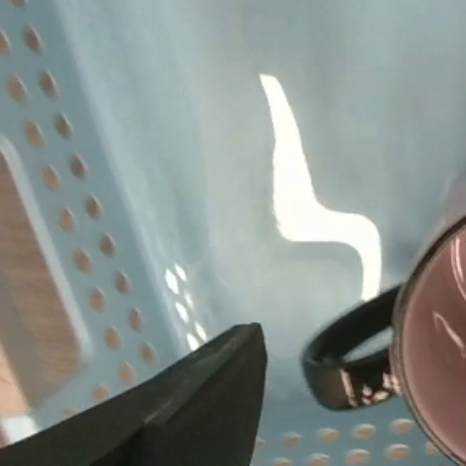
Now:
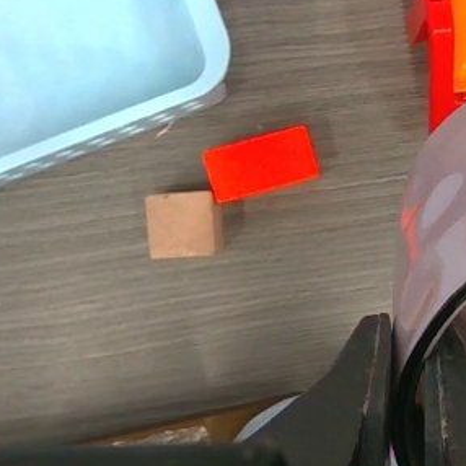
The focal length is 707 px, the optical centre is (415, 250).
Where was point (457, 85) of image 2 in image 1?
out of view
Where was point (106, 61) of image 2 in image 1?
out of view
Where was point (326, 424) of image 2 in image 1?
on the gripper
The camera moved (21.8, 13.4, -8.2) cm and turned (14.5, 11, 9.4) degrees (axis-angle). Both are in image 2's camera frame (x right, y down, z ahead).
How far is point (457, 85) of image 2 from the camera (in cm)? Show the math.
In image 1: out of view, so can't triangulate
Estimated depth ≈ 31.8 cm
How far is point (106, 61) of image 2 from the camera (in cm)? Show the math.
In image 1: out of view, so can't triangulate
Estimated depth ≈ 34.3 cm
